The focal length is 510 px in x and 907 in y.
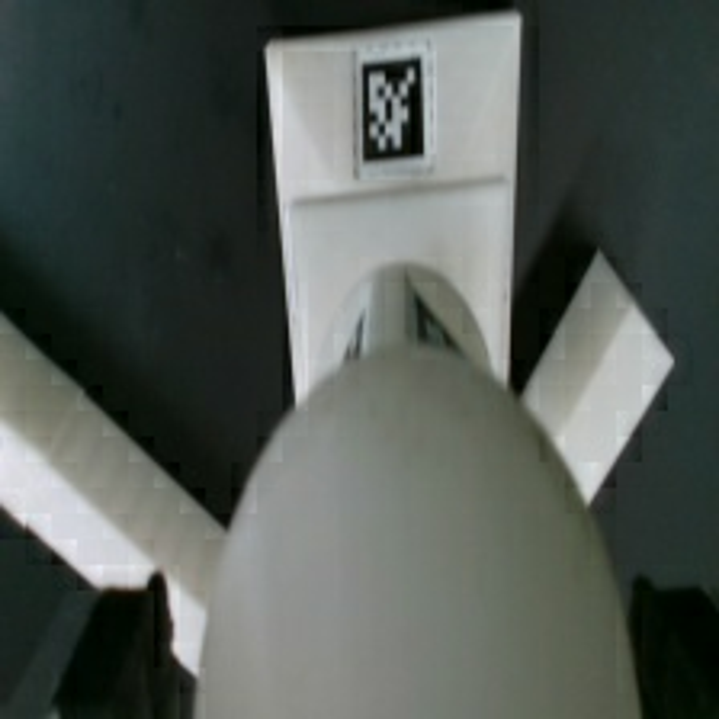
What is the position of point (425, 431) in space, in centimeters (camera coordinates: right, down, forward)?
(0.8, 0.6, 6.4)

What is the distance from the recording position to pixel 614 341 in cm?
17.4

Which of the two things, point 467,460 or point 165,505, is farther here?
point 165,505

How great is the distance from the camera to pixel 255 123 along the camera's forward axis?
19.0cm

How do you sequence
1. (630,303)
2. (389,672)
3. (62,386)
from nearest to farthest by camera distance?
1. (389,672)
2. (630,303)
3. (62,386)

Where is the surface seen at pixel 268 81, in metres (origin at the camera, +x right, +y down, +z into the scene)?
(-0.035, -0.056, 0.186)

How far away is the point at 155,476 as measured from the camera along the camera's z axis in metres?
0.22

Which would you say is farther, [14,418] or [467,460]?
[14,418]

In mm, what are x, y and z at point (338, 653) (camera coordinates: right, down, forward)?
(-3, 18, 55)

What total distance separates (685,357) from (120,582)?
0.24m

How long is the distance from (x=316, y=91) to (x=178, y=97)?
54mm

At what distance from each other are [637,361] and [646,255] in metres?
0.04

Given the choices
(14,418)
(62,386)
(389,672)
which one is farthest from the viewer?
(62,386)

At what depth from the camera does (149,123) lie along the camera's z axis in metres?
0.19

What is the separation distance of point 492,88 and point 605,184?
5.3cm

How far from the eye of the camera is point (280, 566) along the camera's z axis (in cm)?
6.1

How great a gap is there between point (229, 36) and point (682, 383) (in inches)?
7.73

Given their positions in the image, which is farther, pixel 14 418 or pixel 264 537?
pixel 14 418

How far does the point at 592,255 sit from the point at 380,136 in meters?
0.09

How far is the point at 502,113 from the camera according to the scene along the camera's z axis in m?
0.18

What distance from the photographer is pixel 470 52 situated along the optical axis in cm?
17.2

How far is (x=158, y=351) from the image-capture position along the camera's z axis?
0.703ft

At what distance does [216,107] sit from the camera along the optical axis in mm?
189
